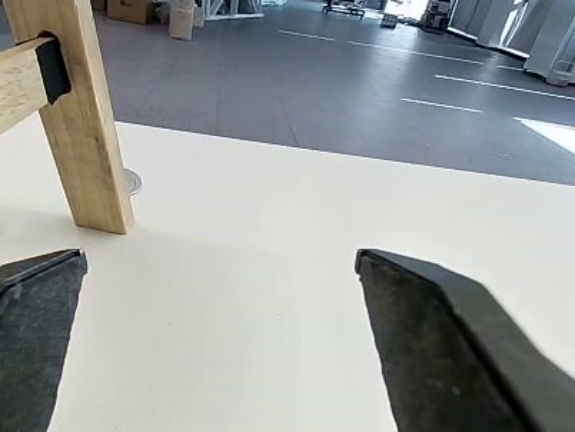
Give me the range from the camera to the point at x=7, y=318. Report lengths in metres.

0.062

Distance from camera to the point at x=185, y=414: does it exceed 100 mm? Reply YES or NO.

YES

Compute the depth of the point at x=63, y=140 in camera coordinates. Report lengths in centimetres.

23.7

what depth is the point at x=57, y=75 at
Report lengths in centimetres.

20.4

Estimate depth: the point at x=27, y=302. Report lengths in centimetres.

6.9

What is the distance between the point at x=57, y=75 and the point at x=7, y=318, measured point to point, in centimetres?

18.0

